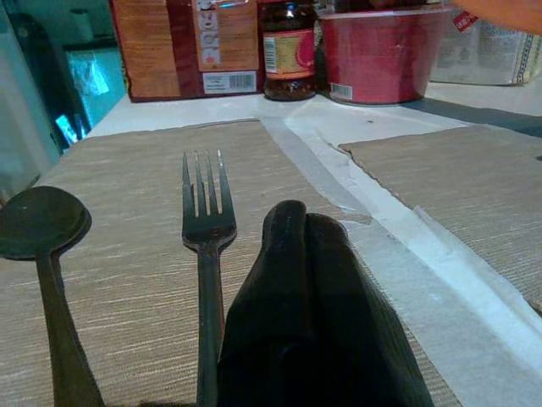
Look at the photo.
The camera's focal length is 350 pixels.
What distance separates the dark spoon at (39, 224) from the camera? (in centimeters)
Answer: 16.0 cm
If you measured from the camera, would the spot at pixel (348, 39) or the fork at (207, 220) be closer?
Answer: the fork at (207, 220)
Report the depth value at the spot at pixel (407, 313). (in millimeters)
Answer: 114 mm
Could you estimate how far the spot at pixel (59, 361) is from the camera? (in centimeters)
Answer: 10.2 cm
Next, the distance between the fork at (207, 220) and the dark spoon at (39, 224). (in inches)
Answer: 3.1 in
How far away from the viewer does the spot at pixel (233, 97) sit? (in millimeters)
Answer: 424 mm
